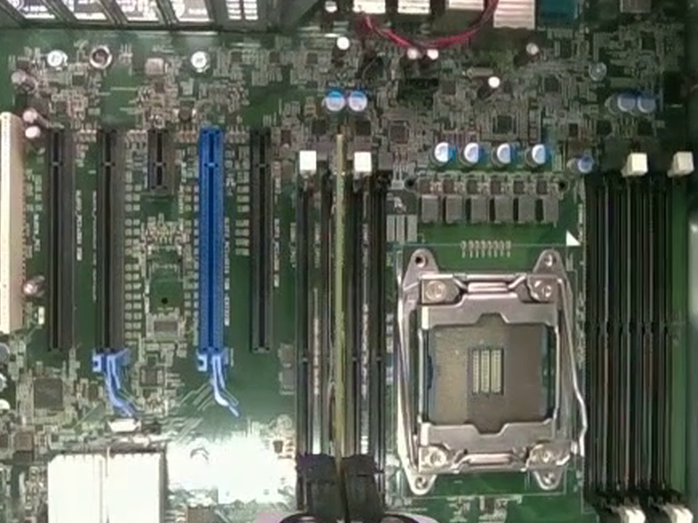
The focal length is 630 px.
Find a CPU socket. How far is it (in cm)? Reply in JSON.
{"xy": [488, 376], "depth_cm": 26.8}
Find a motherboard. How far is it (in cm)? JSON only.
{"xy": [231, 255], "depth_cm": 26.4}
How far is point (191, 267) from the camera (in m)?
0.263
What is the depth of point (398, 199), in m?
0.269
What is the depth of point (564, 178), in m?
0.273
